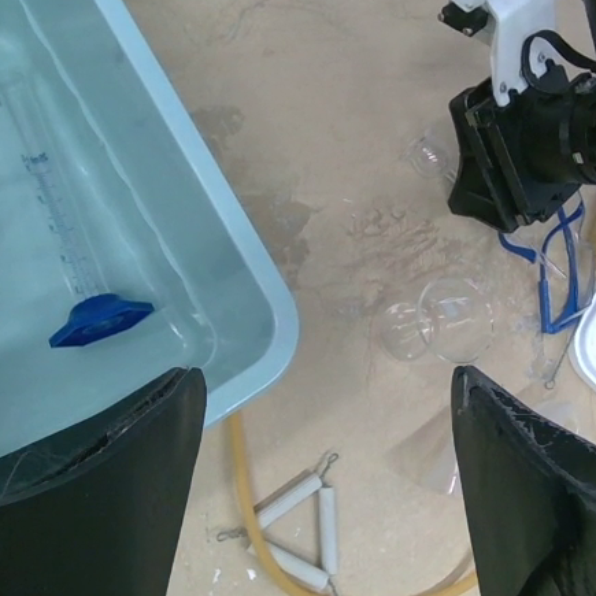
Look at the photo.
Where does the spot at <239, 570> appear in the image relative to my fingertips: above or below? below
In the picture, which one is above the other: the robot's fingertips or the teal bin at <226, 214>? the teal bin at <226, 214>
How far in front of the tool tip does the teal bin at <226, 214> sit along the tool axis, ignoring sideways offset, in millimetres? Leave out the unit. 112
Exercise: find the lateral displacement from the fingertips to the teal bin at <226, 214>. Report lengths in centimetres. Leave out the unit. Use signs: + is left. 4.9
